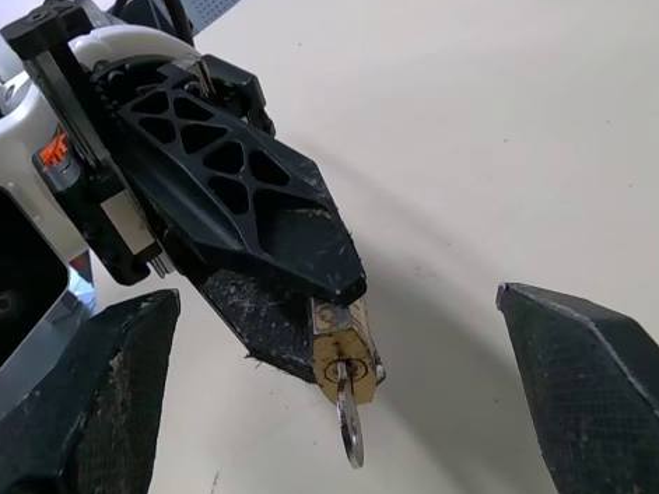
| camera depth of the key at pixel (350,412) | 9.5 cm |
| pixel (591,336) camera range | 7.6 cm |
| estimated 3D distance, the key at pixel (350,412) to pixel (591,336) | 4.0 cm |
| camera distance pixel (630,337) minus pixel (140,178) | -4.0 cm |
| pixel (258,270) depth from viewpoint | 9.3 cm |
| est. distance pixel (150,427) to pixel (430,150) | 23.5 cm |
